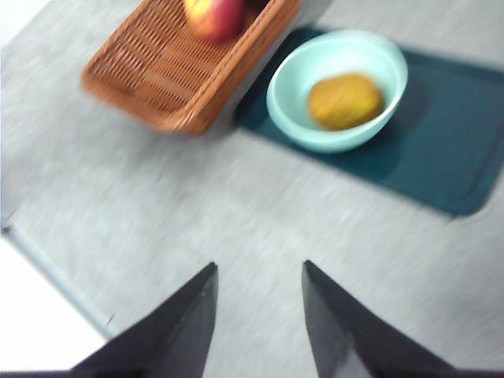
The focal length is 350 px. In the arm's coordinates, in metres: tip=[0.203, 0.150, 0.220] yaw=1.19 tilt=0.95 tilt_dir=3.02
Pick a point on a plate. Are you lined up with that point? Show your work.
Plate: pixel (449, 134)
Where the gripper would land if lowered vertically: (339, 344)
Offset right in the image ~ 0.119 m
Offset up in the image ~ 0.173 m
Image right, in the arm's axes = (cos(yaw), sin(yaw)) = (cos(1.19), sin(1.19)) = (0.372, 0.928)
Image up, in the arm's axes = (-sin(yaw), cos(yaw)) = (-0.928, 0.372)
Move = offset right * image right + offset up * image up = 0.119 * (0.372, 0.928) + 0.173 * (-0.928, 0.372) = (-0.116, 0.175) m
Goal = tip + move = (0.203, 0.150) + (-0.116, 0.175) = (0.087, 0.325) m
Distance to move = sqrt((-0.116)**2 + 0.175**2) = 0.210 m
Lined up (within 0.02 m)? 0.210 >= 0.02, so no
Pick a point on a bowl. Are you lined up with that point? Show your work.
Bowl: pixel (315, 66)
Where the gripper would land if lowered vertically: (339, 344)
Offset right in the image ~ 0.009 m (measured in the arm's xy plane; from this camera angle, the point appears left of the landing spot)
Offset up in the image ~ 0.259 m
Image right, in the arm's axes = (cos(yaw), sin(yaw)) = (cos(1.19), sin(1.19)) = (0.372, 0.928)
Image up, in the arm's axes = (-sin(yaw), cos(yaw)) = (-0.928, 0.372)
Move = offset right * image right + offset up * image up = 0.009 * (0.372, 0.928) + 0.259 * (-0.928, 0.372) = (-0.237, 0.105) m
Goal = tip + move = (0.203, 0.150) + (-0.237, 0.105) = (-0.034, 0.255) m
Distance to move = sqrt((-0.237)**2 + 0.105**2) = 0.259 m
Lined up (within 0.02 m)? 0.259 >= 0.02, so no
